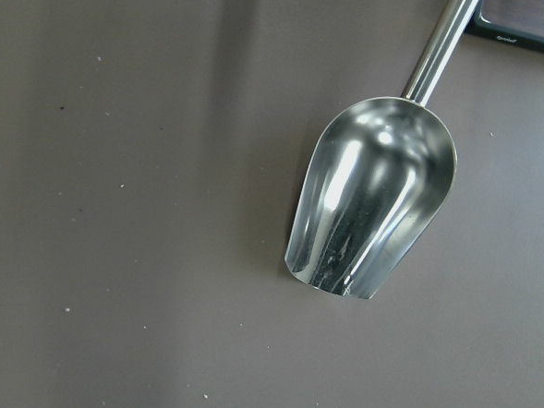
**distance from camera to the spot at pixel x=454, y=295? A rough figure will do.**
34 cm

**Find the distance between the spot at pixel x=376, y=88 and the camera. A rough figure will do.**
33 cm

**Is the spot at pixel x=393, y=229 more than 18 cm from where the picture was taken?**
yes

**Distance of the spot at pixel x=527, y=48 from the lens? A rough figure will do.**
34 cm

**What distance is the spot at pixel x=212, y=306 from the camera at? A rough figure will do.**
32 cm

**How far into the scene is the spot at pixel x=357, y=100, counting from the camera? A rough figure will do.**
33 cm

